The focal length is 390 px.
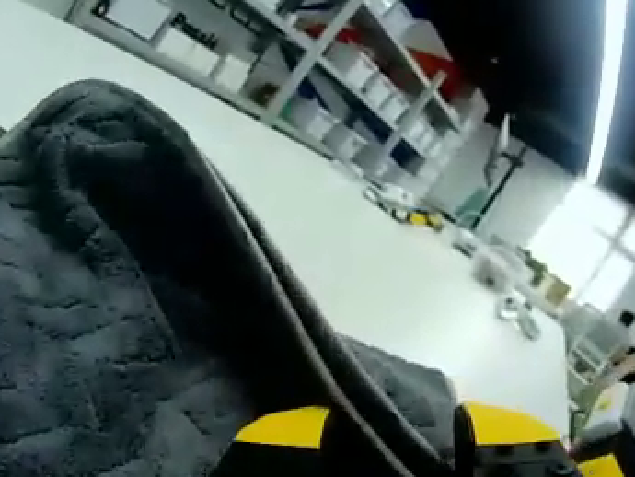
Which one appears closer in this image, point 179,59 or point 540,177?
point 179,59

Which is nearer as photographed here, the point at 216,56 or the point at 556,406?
the point at 556,406

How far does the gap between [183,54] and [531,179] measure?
16.871 ft

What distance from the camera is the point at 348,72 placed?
3027 mm

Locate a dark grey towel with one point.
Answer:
(34, 330)

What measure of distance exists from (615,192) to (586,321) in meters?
2.828

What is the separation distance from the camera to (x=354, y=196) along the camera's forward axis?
1095 millimetres

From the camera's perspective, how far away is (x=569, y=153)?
469.8 centimetres

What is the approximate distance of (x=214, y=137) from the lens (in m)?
0.629

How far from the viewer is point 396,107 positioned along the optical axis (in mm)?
3653

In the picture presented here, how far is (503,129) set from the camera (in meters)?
2.010

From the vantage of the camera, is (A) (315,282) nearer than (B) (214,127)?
Yes

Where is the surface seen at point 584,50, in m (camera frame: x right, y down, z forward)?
(2.376, -1.771, 2.662)

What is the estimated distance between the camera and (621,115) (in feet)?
10.201

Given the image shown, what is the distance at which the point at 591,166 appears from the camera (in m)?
4.207

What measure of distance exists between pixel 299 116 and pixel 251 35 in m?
0.884

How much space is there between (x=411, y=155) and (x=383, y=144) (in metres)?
0.999

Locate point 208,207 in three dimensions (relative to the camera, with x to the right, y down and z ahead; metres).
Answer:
(-0.048, -0.013, 0.166)
